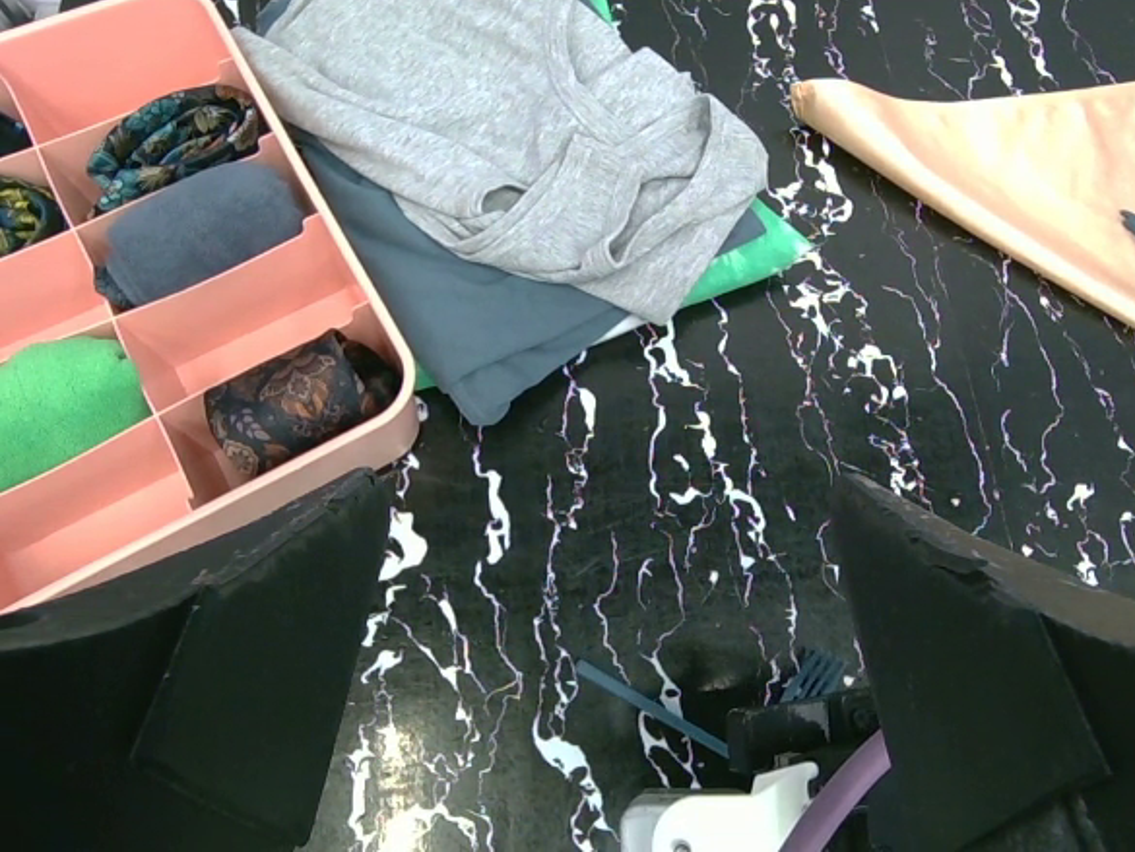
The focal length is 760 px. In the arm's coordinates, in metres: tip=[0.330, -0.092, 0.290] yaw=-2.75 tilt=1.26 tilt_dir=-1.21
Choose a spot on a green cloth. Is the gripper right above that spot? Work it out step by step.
Green cloth: at (70, 394)
Going straight down, the gripper lands at: (570, 627)
Gap right in the image ≈ -0.236 m
Gap up in the image ≈ 0.089 m
Image right, in the arm's axes = (cos(yaw), sin(yaw)) = (cos(-2.75), sin(-2.75)) = (-0.924, -0.382)
Image up, in the arm's axes = (-sin(yaw), cos(yaw)) = (0.382, -0.924)
Move = gap right × image right + gap up × image up = -0.236 × (-0.924, -0.382) + 0.089 × (0.382, -0.924) = (0.252, 0.008) m
Goal = tip + move = (0.330, -0.092) + (0.252, 0.008) = (0.582, -0.084) m
Distance to move = √(0.252² + 0.008²) = 0.252 m
Lined up (within 0.02 m)? 0.252 ≥ 0.02, so no
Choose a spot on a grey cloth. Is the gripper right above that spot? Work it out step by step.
Grey cloth: at (447, 61)
Going straight down, the gripper lands at: (570, 627)
Gap right in the image ≈ -0.090 m
Gap up in the image ≈ 0.327 m
Image right, in the arm's axes = (cos(yaw), sin(yaw)) = (cos(-2.75), sin(-2.75)) = (-0.924, -0.382)
Image up, in the arm's axes = (-sin(yaw), cos(yaw)) = (0.382, -0.924)
Move = gap right × image right + gap up × image up = -0.090 × (-0.924, -0.382) + 0.327 × (0.382, -0.924) = (0.208, -0.268) m
Goal = tip + move = (0.330, -0.092) + (0.208, -0.268) = (0.538, -0.360) m
Distance to move = √(0.208² + (-0.268)²) = 0.339 m
Lined up (within 0.02 m)? 0.339 ≥ 0.02, so no
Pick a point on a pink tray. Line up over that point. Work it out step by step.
Pink tray: at (158, 491)
Going straight down, the gripper lands at: (570, 627)
Gap right in the image ≈ -0.226 m
Gap up in the image ≈ 0.064 m
Image right, in the arm's axes = (cos(yaw), sin(yaw)) = (cos(-2.75), sin(-2.75)) = (-0.924, -0.382)
Image up, in the arm's axes = (-sin(yaw), cos(yaw)) = (0.382, -0.924)
Move = gap right × image right + gap up × image up = -0.226 × (-0.924, -0.382) + 0.064 × (0.382, -0.924) = (0.233, 0.027) m
Goal = tip + move = (0.330, -0.092) + (0.233, 0.027) = (0.563, -0.065) m
Distance to move = √(0.233² + 0.027²) = 0.235 m
Lined up before the move (within 0.02 m)? 0.235 ≥ 0.02, so no
